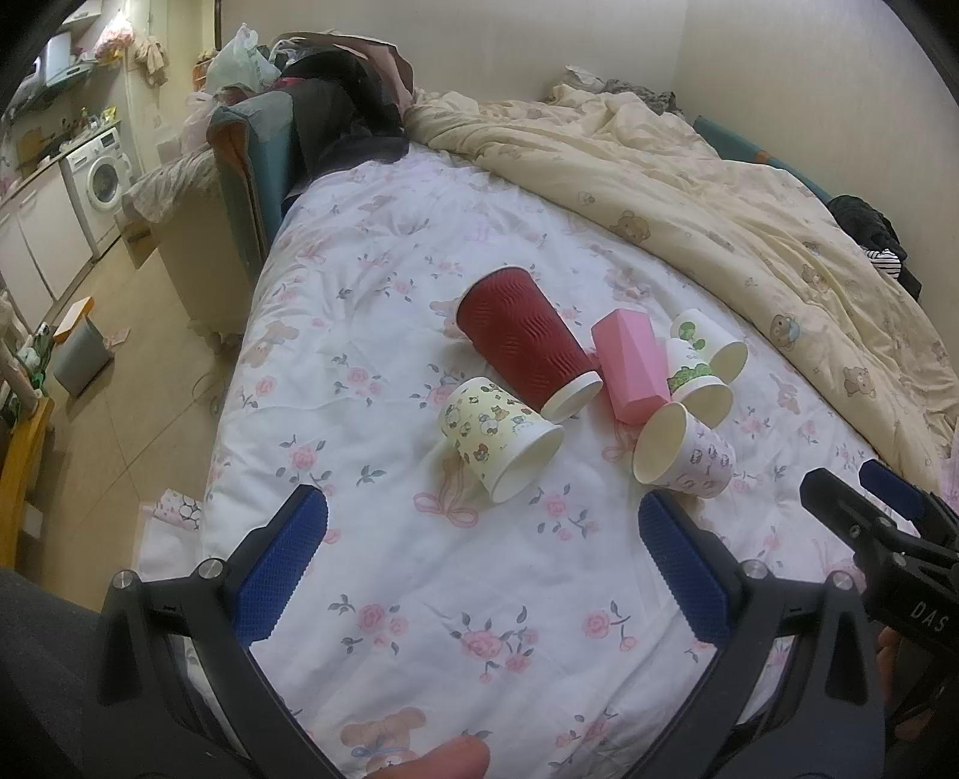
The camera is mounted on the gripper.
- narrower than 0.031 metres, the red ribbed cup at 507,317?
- No.
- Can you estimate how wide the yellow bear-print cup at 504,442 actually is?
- Approximately 0.057 metres.
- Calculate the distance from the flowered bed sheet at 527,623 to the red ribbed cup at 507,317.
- Approximately 0.233 metres.
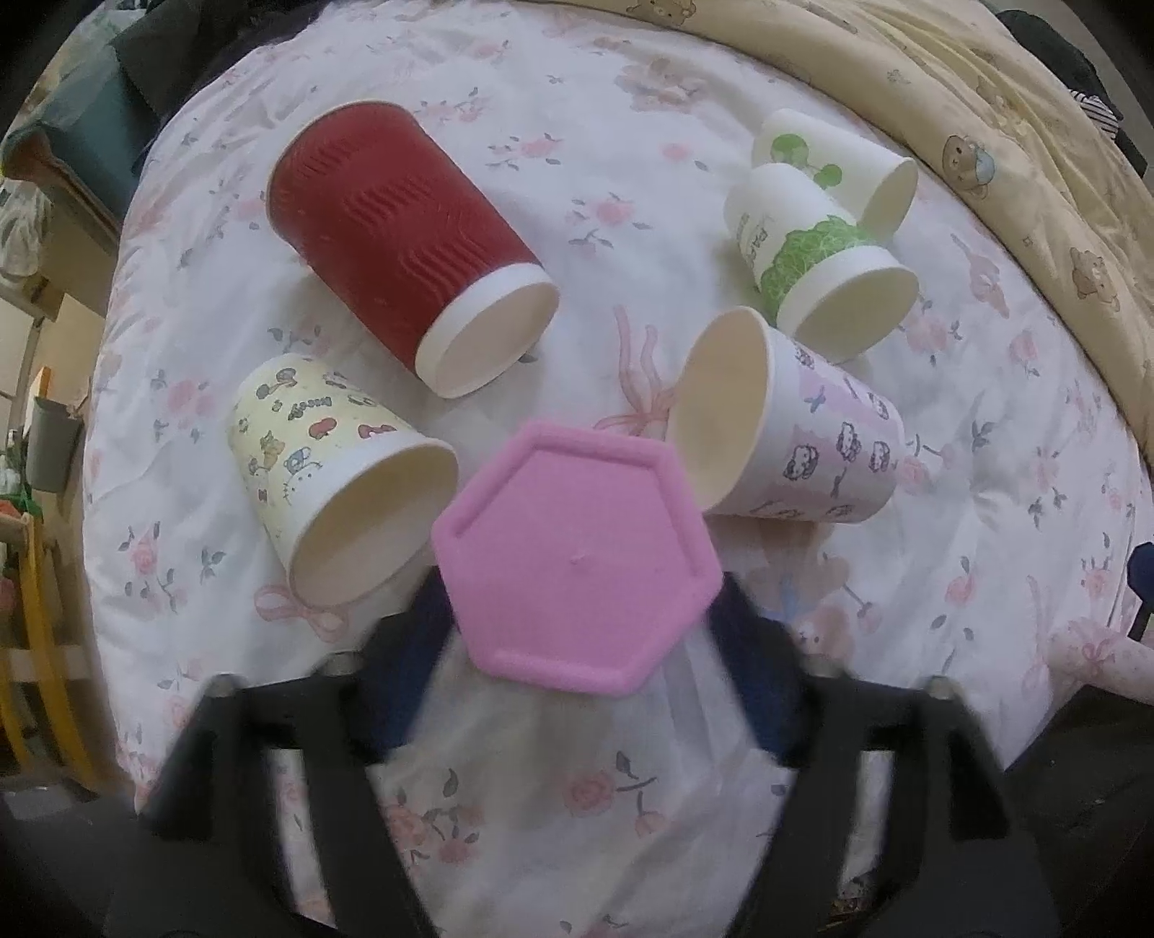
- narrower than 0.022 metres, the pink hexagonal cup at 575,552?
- No.
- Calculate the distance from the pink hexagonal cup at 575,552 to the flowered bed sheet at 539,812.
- Approximately 0.134 metres.
